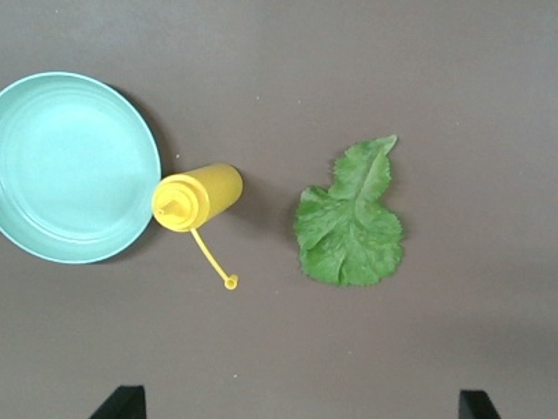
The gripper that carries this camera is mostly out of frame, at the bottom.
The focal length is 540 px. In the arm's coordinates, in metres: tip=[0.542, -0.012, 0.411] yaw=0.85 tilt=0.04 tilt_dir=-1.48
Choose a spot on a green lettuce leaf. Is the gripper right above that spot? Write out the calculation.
Green lettuce leaf: pixel (349, 236)
Where the gripper would land: (339, 208)
Error right in the picture ≈ 0.009 m
Error up in the picture ≈ -0.030 m
Picture right, in the arm's axes = (cos(yaw), sin(yaw)) = (cos(0.85), sin(0.85)) = (0.660, 0.751)
Picture up, in the arm's axes = (-sin(yaw), cos(yaw)) = (-0.751, 0.660)
Move = error right × picture right + error up × picture up = 0.009 × (0.660, 0.751) + (-0.030) × (-0.751, 0.660) = (0.028, -0.013) m
New position = tip + move = (0.542, -0.012) + (0.028, -0.013) = (0.570, -0.025) m
Distance to move = √(0.028² + (-0.013)²) = 0.031 m
Lined up (within 0.02 m)? 0.031 ≥ 0.02, so no
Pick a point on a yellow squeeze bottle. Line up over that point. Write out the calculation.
Yellow squeeze bottle: pixel (188, 199)
Where the gripper would land: (339, 208)
Error right in the picture ≈ -0.115 m
Error up in the picture ≈ 0.031 m
Picture right, in the arm's axes = (cos(yaw), sin(yaw)) = (cos(0.85), sin(0.85)) = (0.660, 0.751)
Picture up, in the arm's axes = (-sin(yaw), cos(yaw)) = (-0.751, 0.660)
Move = error right × picture right + error up × picture up = -0.115 × (0.660, 0.751) + 0.031 × (-0.751, 0.660) = (-0.099, -0.066) m
New position = tip + move = (0.542, -0.012) + (-0.099, -0.066) = (0.443, -0.078) m
Distance to move = √((-0.099)² + (-0.066)²) = 0.119 m
Lined up to begin with (within 0.02 m)? 0.119 ≥ 0.02, so no
